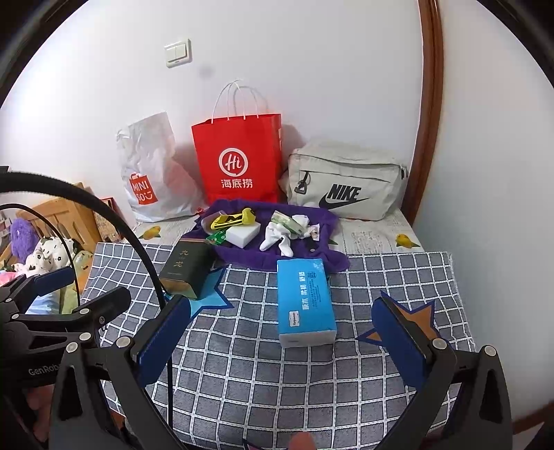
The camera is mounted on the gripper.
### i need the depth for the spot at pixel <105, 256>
It's about 0.468 metres away.

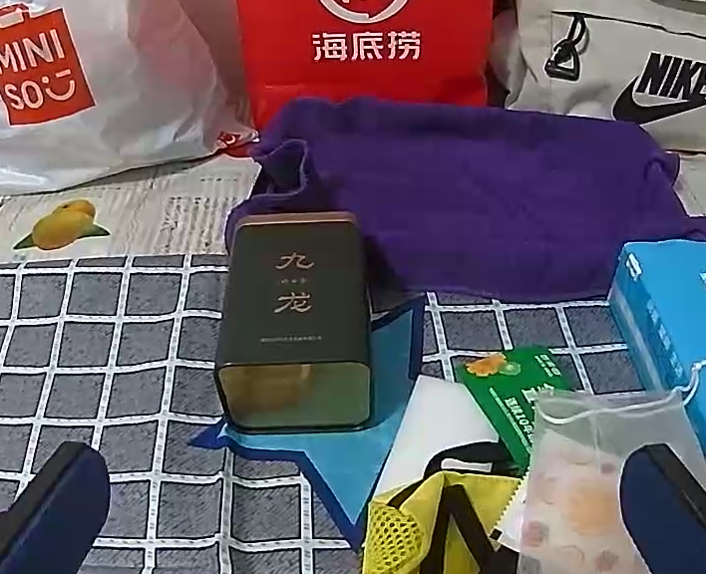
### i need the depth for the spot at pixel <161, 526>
It's about 0.283 metres away.

